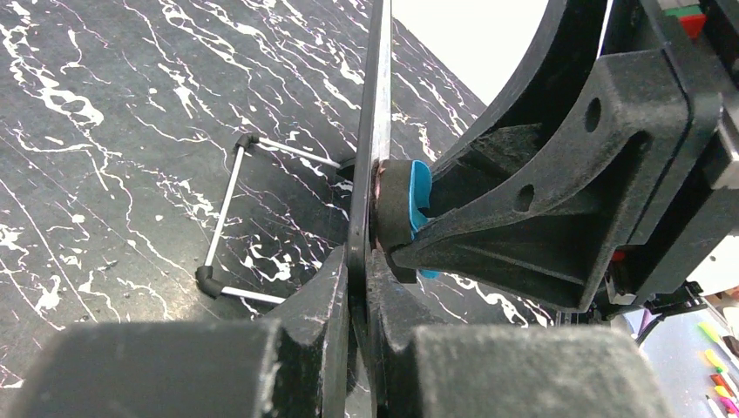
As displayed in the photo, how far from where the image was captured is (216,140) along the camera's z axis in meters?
0.34

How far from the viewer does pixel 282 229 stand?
33.0 centimetres

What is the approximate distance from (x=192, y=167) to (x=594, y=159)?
30.0 cm

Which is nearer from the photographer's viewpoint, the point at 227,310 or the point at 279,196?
the point at 227,310

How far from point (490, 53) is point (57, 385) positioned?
75.5 centimetres

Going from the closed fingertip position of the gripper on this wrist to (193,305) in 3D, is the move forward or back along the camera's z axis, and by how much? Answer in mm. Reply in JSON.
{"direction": "forward", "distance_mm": 112}

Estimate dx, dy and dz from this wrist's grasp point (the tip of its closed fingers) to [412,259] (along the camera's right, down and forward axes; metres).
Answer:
(0.024, 0.002, 0.015)

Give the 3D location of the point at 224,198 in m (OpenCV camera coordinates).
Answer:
(-0.115, -0.012, 0.313)

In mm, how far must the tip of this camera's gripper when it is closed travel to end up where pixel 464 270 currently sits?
48

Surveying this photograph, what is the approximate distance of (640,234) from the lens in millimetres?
98

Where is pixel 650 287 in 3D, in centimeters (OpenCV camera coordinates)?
(9.4, 2.5, 12.2)

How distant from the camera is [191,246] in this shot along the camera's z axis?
11.05 inches

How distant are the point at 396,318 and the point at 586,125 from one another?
0.205ft

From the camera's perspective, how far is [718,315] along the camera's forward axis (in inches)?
32.12

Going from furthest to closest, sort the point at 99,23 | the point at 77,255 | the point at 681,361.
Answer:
1. the point at 681,361
2. the point at 99,23
3. the point at 77,255

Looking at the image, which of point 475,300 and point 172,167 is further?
point 475,300

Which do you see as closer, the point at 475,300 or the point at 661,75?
the point at 661,75

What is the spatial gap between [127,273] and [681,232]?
286 mm

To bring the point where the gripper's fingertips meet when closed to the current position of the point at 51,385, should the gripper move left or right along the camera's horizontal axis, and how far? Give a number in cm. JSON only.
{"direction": "left", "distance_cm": 2.4}

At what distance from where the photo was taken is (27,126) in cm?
25.9

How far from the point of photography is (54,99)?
277 millimetres

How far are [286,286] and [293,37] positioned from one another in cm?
32.6

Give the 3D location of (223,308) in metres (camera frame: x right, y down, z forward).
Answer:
(-0.101, 0.070, 0.272)

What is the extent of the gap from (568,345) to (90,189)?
12.26 inches

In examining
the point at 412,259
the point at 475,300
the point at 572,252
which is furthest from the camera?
the point at 475,300

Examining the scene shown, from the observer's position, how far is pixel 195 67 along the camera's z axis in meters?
0.36

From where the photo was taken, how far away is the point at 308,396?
5.6 centimetres
